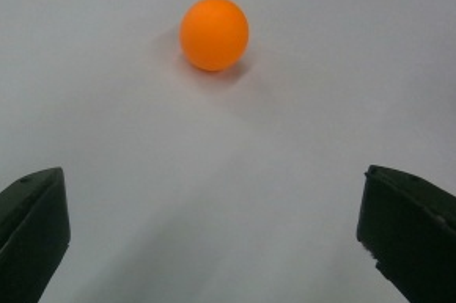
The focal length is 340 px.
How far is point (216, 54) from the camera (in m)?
0.19
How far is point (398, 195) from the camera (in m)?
0.07
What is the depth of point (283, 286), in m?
0.14
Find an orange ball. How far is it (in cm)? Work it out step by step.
Location: (213, 33)
Opposite edges: (178, 35), (249, 35)
Size in the image = 249 - 178 = 71 px
Physical size ~ 3.9 cm
Distance = focal length * physical size / size in the image = 340 * 3.9 / 71 = 18.7 cm
